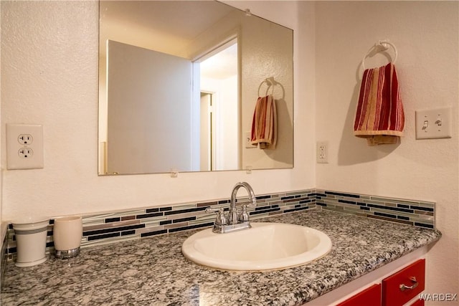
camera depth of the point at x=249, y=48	127 cm
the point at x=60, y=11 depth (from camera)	87 cm
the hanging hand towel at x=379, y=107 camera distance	112 cm
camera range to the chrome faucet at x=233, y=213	103 cm
